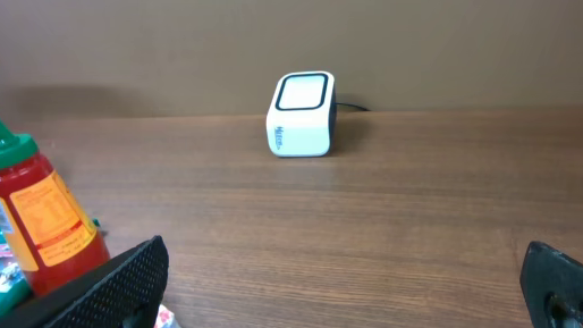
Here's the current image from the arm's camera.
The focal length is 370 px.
Q: If the picture were gradually cropped from its right side, which of the bottle at pixel 51,234 or the white barcode scanner would survive longer?
A: the bottle
Q: In a selfie-style mirrored version of this photo, is the bottle at pixel 51,234 on the left side?
A: no
Q: If this scene were split into depth-ordered layers for compositing, would the layer for the white barcode scanner sit below the layer for the bottle at pixel 51,234?
A: yes
Q: Should a hand pushing the white barcode scanner toward the gripper rest on its left side, camera's view?
A: yes
